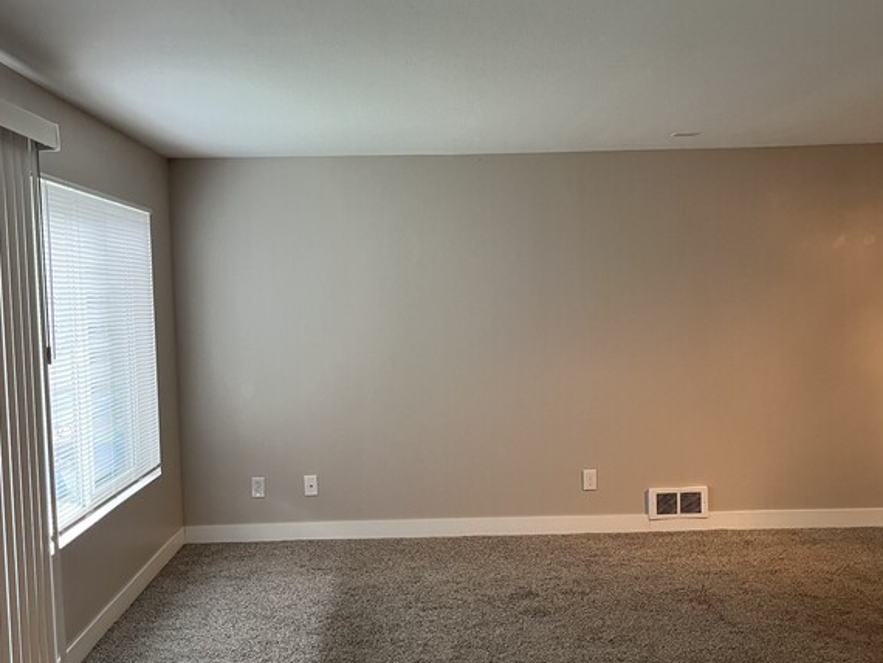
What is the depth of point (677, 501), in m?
5.383
